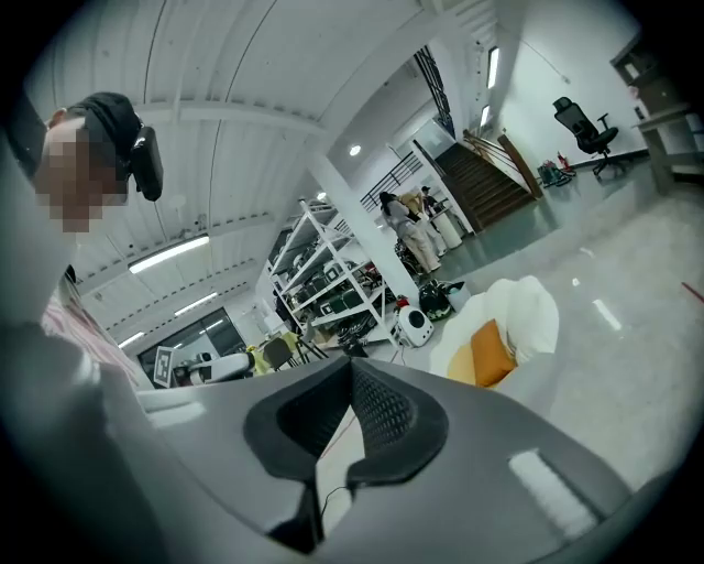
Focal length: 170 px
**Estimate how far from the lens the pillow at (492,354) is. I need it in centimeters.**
58.3 centimeters

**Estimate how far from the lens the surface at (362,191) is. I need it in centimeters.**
770.6 centimeters

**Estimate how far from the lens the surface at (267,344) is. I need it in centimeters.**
230.1 centimeters

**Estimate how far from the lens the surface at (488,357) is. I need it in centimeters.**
58.5 centimeters

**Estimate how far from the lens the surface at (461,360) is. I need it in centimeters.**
79.7 centimeters

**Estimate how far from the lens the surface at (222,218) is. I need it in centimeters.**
221.1 centimeters

